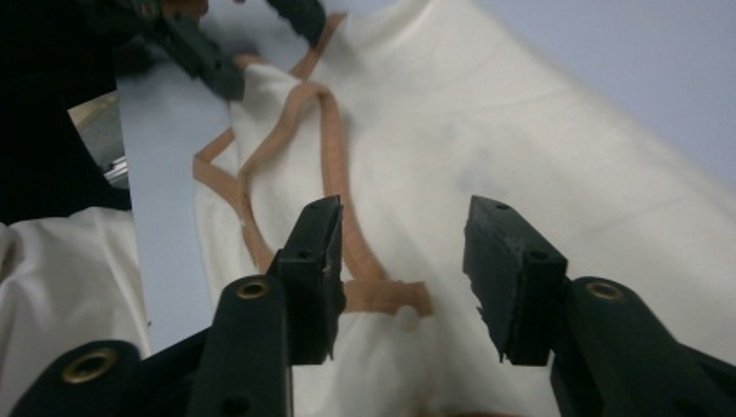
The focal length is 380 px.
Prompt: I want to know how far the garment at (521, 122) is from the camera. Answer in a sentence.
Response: The garment at (521, 122) is at a depth of 187 mm.

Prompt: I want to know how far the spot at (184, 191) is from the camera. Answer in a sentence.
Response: The spot at (184, 191) is at a depth of 212 mm.

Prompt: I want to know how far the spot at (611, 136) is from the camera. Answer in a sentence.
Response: The spot at (611, 136) is at a depth of 172 mm.

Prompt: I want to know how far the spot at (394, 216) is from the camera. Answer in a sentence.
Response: The spot at (394, 216) is at a depth of 173 mm.

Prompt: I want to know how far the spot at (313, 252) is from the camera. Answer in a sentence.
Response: The spot at (313, 252) is at a depth of 76 mm.

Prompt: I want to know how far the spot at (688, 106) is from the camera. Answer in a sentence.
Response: The spot at (688, 106) is at a depth of 172 mm.

